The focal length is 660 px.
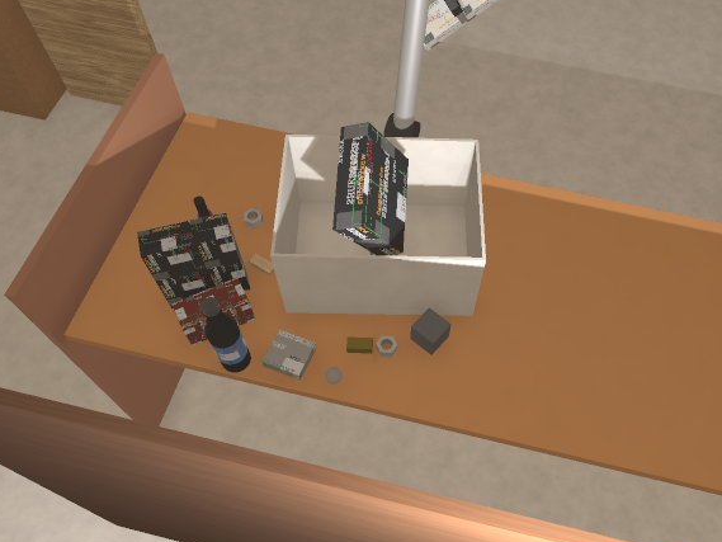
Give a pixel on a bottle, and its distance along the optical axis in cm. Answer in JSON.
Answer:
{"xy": [225, 337], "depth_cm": 122.7}

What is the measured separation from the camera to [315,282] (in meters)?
1.31

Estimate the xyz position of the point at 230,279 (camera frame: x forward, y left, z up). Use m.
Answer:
(1.402, 0.272, -0.020)

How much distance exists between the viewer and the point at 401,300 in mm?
1353

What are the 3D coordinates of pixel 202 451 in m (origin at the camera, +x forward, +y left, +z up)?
(0.784, 0.187, -0.213)

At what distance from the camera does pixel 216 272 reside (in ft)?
4.48

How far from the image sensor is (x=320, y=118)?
8.632 ft

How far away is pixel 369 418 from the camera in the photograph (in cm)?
197.4

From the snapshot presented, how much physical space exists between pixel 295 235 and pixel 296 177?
130 mm

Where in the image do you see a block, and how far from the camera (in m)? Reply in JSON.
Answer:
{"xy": [359, 345], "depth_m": 1.348}

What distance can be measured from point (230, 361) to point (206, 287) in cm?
18.5

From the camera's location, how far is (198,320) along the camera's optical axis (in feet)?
4.36

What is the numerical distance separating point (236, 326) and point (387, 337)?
1.013 feet

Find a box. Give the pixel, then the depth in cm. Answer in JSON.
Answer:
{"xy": [229, 304], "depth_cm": 134.7}

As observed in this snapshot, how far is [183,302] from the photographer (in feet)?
4.44

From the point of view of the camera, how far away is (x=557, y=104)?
2643 millimetres

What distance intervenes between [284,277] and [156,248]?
0.24m
